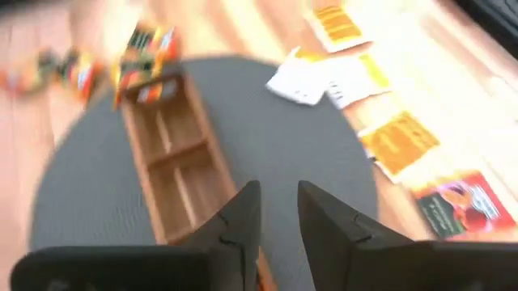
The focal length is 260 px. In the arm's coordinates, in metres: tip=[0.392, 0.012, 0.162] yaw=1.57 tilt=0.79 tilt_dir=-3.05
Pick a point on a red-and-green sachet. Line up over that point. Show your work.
Red-and-green sachet: at (461, 205)
Going straight down, the gripper lands at: (284, 235)
Error right in the picture ≈ 0.180 m
Error up in the picture ≈ 0.026 m
Picture right, in the arm's axes = (cos(yaw), sin(yaw)) = (cos(1.57), sin(1.57)) = (0.001, 1.000)
Picture up, in the arm's axes = (-sin(yaw), cos(yaw)) = (-1.000, 0.001)
Move = error right × picture right + error up × picture up = 0.180 × (0.001, 1.000) + 0.026 × (-1.000, 0.001) = (-0.026, 0.180) m
New position = tip + move = (0.392, 0.012) + (-0.026, 0.180) = (0.366, 0.192) m
Length of the move = √((-0.026)² + 0.180²) = 0.182 m
Lined up before moving (within 0.02 m)? 0.182 ≥ 0.02, so no
